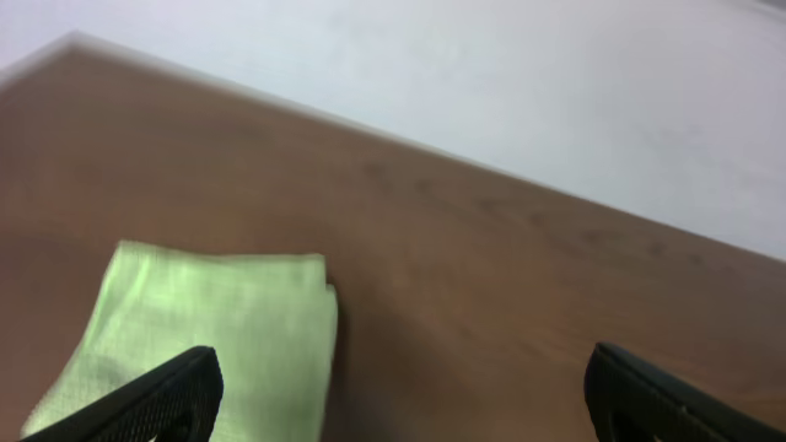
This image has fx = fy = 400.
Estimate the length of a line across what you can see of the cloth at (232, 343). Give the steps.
True span ≈ 17.2 cm
Edges: (83, 339), (332, 346)
Span in the image = √((332 − 83)² + (346 − 339)²) = 249 px
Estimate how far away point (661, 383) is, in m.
0.067
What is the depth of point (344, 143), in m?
0.671
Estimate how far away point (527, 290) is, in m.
0.558
